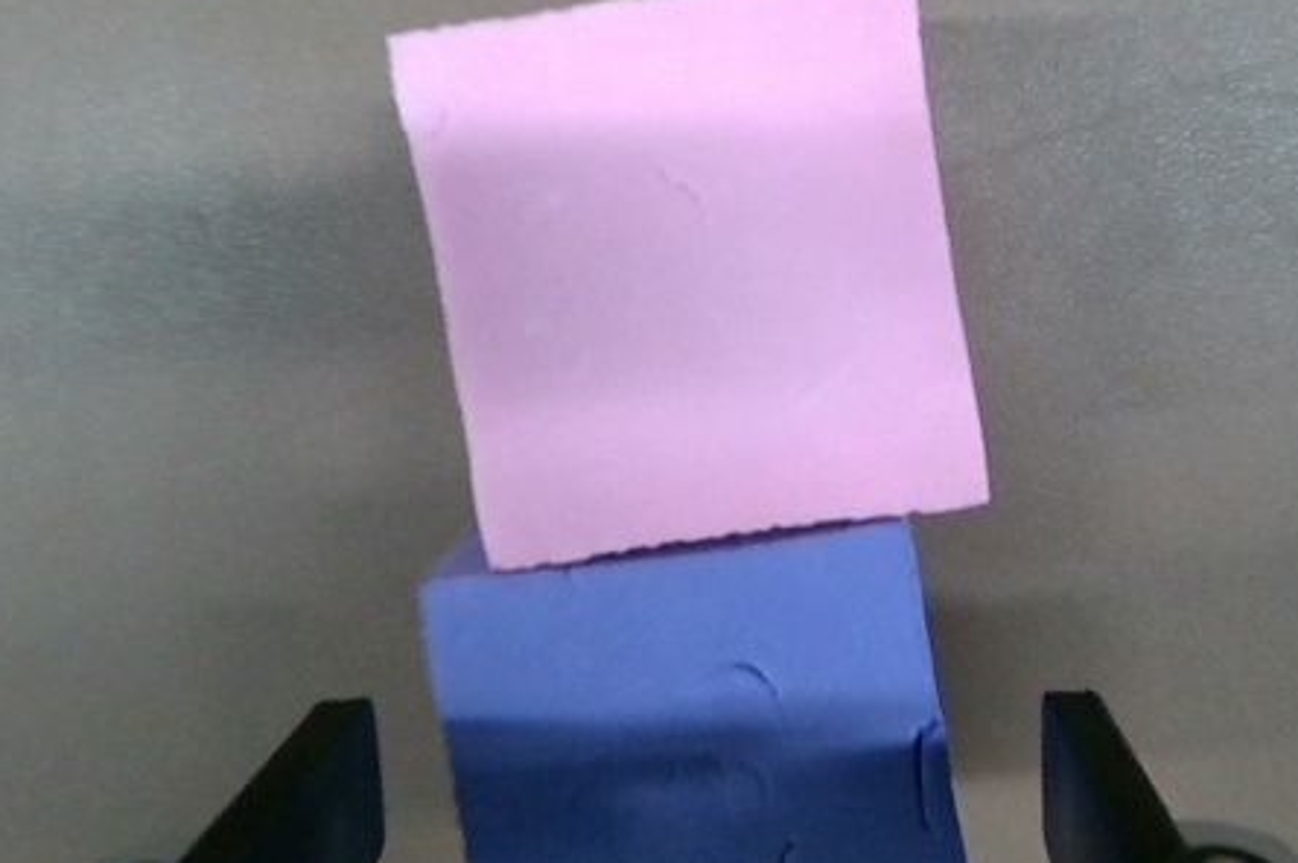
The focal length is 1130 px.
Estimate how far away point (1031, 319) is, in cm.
18.5
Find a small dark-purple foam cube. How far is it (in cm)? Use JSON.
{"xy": [695, 779], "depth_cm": 12.9}
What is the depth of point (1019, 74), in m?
0.181
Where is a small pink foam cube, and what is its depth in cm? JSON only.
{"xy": [684, 260], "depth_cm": 12.1}
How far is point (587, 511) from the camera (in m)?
0.125
